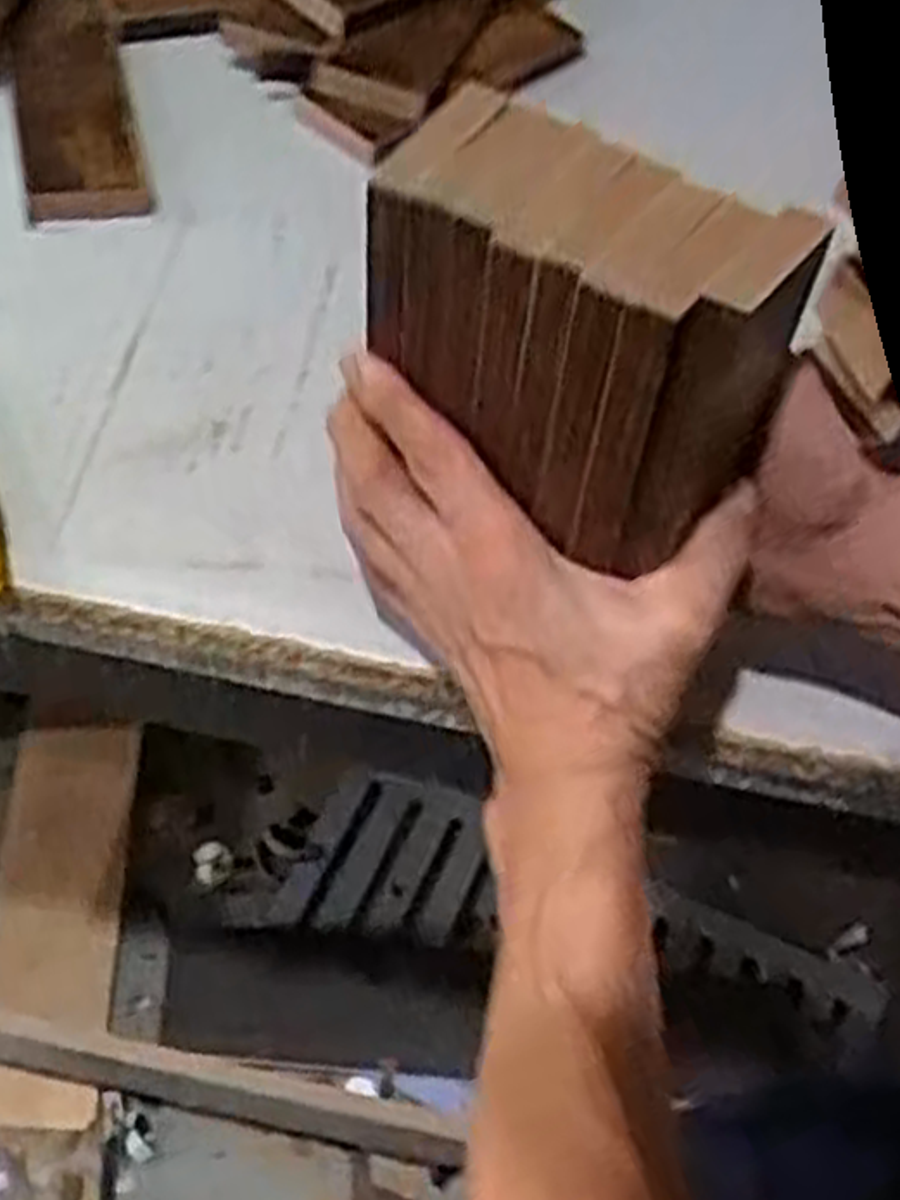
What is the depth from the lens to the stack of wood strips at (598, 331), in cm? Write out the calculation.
Edge pixels: (366, 212), (789, 372)
True size parallel to the image plane ≈ 14.0 cm
Apparent size = √((789 - 366)² + (372 - 212)²) = 452 px
Focal length ≈ 1310 px
Distance from the camera = focal length · true size / apparent size = 1310 · 14.0 / 452 = 40.6 cm
